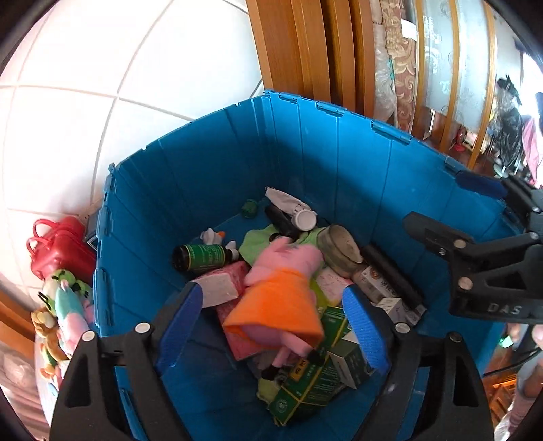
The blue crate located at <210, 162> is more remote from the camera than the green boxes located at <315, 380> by 0.230 m.
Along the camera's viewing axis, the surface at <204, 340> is 0.270 m out.
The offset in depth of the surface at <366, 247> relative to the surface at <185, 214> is -0.149 m.
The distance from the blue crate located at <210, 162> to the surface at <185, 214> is 0.145 m.
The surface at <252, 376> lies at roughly 0.304 m from the camera.
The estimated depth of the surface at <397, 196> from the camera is 0.263 m.
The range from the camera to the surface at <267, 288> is 0.273 m.
